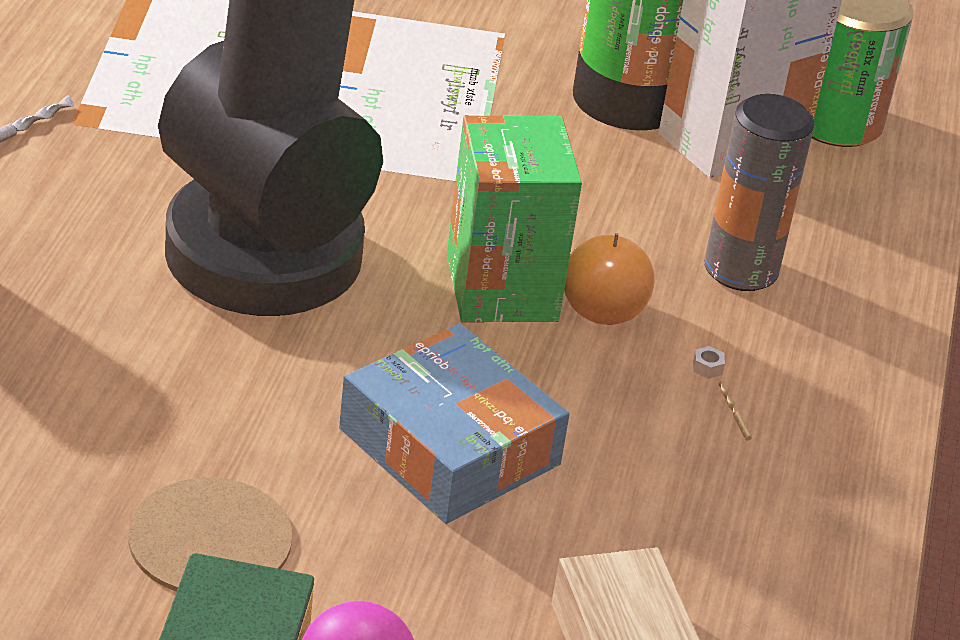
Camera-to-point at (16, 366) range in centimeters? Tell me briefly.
Around 145 centimeters.

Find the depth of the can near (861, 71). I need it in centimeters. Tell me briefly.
Roughly 170 centimeters from the viewpoint.

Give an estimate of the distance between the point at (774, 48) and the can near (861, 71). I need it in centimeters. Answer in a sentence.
They're about 9 centimeters apart.

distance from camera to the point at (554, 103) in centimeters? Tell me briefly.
Close to 175 centimeters.

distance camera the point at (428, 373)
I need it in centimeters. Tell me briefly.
Close to 142 centimeters.

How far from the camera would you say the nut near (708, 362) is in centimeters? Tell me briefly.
Estimated at 151 centimeters.

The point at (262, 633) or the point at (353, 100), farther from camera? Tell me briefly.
the point at (353, 100)

